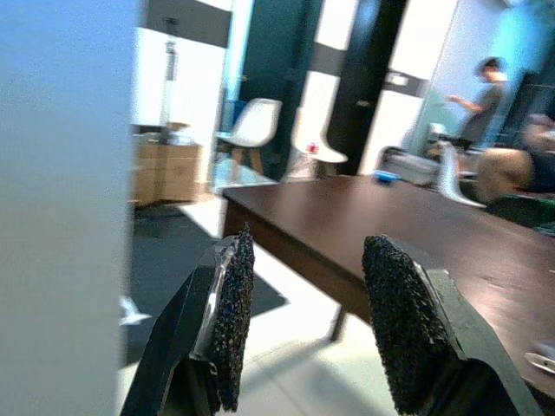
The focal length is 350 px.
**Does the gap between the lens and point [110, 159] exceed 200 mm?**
Yes.

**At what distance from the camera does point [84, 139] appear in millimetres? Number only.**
336

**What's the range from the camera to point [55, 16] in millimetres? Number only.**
286

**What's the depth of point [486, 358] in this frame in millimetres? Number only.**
64

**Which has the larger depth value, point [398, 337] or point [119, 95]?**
point [119, 95]

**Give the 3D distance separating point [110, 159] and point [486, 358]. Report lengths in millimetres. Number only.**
368

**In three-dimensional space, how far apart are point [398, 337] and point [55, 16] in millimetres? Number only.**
346

